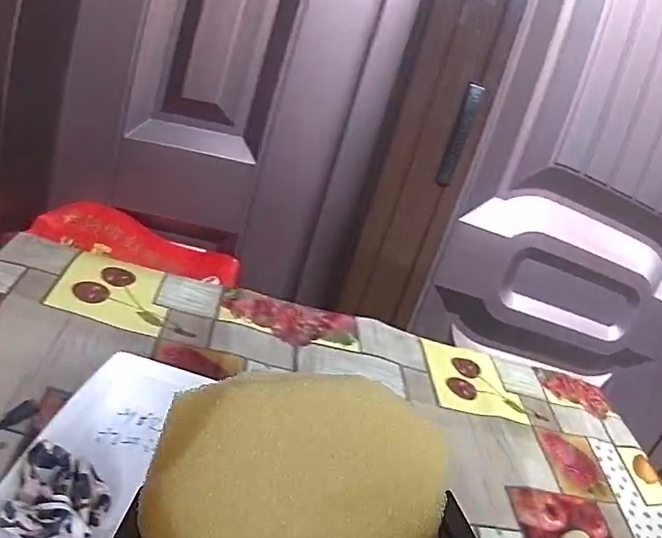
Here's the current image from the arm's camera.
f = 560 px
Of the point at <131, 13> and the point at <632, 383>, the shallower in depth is the point at <131, 13>.
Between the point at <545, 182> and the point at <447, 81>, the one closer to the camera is the point at <447, 81>.
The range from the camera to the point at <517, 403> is 0.61 metres.
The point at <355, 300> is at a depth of 0.79 metres.
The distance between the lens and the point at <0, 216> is 0.70 metres.
